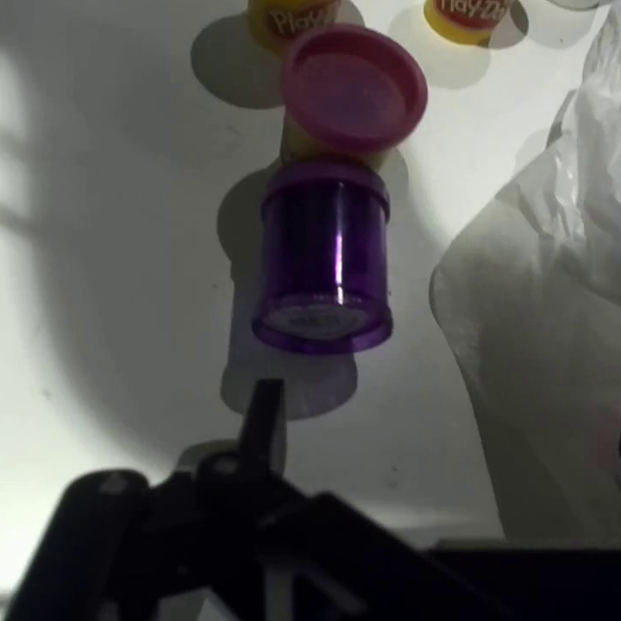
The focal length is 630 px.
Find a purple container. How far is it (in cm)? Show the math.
Pixel: (322, 313)
Opposite edges: (322, 161), (322, 354)
Apparent size = 354 − 161 = 193 px
Physical size ≈ 6.3 cm
Depth = focal length × physical size ÷ apparent size = 630 × 6.3 ÷ 193 = 20.6 cm
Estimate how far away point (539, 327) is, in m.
0.229
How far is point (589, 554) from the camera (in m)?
0.095
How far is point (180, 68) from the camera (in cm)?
26.6
